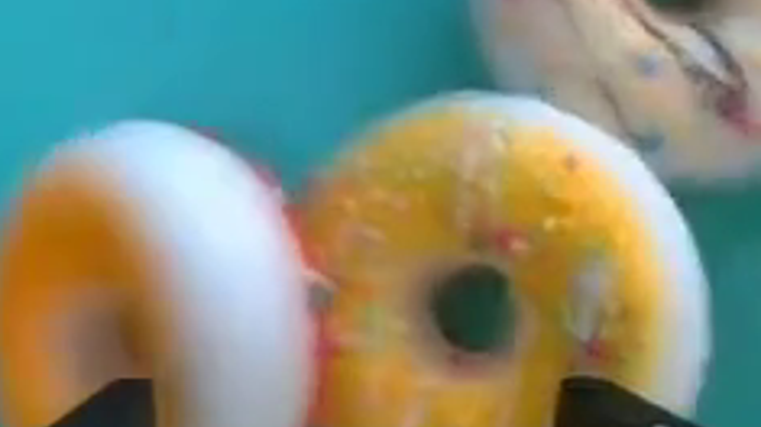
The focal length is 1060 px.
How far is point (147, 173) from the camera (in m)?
0.114
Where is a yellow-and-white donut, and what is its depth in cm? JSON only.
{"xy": [147, 338], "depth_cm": 11.7}
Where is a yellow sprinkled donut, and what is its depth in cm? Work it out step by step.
Location: (493, 312)
Endpoints: (329, 319), (707, 300)
Apparent size = √((707 − 329)² + (319 − 300)²) = 378 px
Real size ≈ 4.1 cm
Distance = focal length × real size ÷ apparent size = 1060 × 4.1 ÷ 378 = 11.5 cm
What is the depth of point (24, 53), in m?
0.152
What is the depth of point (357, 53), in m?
0.145
